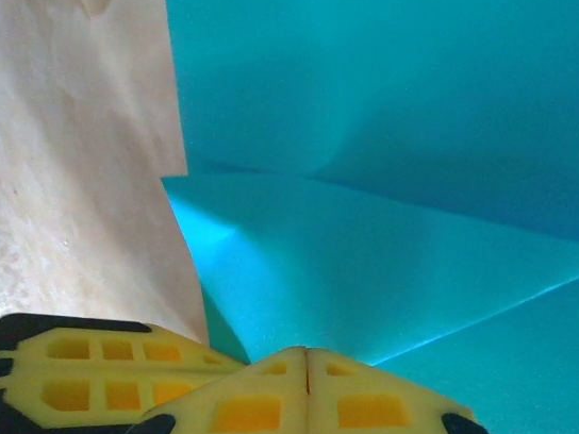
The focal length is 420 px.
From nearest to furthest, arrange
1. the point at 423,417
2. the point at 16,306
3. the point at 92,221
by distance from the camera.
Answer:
the point at 423,417, the point at 92,221, the point at 16,306

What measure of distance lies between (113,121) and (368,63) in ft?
0.318

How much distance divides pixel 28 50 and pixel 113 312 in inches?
4.43

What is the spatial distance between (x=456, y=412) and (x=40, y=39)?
0.585 feet

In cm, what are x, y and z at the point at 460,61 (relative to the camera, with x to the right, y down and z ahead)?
(2.7, -2.4, 6.4)

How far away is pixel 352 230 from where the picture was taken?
8.7cm

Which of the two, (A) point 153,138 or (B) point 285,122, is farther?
(A) point 153,138

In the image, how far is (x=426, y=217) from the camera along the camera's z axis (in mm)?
75

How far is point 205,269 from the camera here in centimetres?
12.0

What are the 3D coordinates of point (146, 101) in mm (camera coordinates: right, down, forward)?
(-42, -34, 123)

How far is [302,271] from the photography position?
0.329ft

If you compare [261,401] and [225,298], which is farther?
[225,298]

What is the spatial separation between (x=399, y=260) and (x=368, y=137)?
0.024 m

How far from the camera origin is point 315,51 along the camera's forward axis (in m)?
0.080

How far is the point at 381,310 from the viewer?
0.087m

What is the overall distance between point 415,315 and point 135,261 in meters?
0.111

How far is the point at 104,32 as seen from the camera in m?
0.127

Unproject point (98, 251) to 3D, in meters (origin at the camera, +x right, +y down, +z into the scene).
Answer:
(-0.080, 0.014, 0.177)

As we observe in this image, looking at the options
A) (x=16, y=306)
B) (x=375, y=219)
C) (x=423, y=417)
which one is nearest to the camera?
(x=423, y=417)

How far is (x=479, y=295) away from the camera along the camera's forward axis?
7.2 centimetres

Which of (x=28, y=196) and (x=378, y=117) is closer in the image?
(x=378, y=117)

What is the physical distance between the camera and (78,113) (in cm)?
15.3

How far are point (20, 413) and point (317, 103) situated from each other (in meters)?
0.086
